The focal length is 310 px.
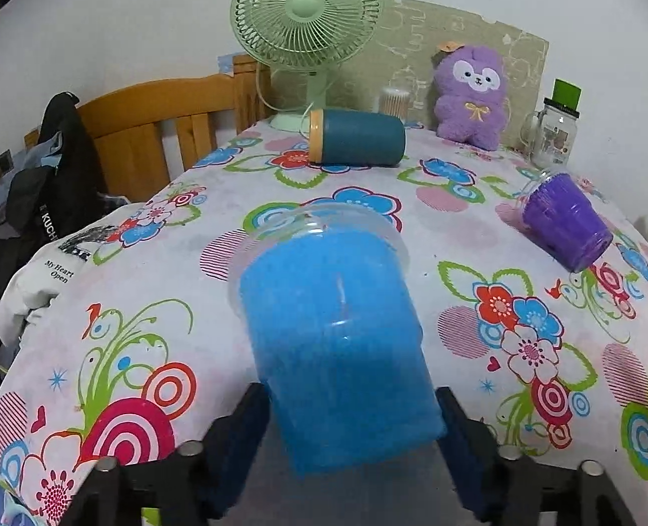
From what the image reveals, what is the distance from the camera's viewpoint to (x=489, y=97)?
1.428ft

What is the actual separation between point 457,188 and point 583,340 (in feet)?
0.712

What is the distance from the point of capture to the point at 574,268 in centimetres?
20.1

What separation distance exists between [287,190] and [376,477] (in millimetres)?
254

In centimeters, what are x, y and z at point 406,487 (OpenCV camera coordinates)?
(3.1, 8.6, 9.3)

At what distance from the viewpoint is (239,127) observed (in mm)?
609

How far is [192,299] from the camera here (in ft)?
0.575

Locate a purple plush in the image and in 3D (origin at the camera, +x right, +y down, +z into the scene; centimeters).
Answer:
[470, 95], at (24.6, -30.9, 44.2)

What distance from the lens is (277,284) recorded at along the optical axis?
0.099 metres

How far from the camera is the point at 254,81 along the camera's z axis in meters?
0.540

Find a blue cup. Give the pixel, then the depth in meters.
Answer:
[339, 340], 0.088 meters

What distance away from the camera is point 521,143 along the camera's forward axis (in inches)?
20.77

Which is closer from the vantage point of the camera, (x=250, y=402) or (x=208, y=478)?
(x=208, y=478)

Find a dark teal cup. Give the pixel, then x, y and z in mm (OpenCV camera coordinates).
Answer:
[357, 137], at (35, -141, 322)

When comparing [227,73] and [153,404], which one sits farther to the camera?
[227,73]

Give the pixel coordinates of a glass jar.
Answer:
[554,129]

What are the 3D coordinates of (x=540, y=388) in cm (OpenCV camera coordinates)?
(11.5, 6.3, 12.4)

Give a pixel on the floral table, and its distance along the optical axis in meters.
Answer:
(155, 270), 0.198 meters

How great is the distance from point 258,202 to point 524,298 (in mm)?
231

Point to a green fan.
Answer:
[307,19]

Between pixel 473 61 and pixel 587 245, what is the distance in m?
0.448

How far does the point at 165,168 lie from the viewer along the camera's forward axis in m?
0.728

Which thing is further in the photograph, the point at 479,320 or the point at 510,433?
the point at 479,320
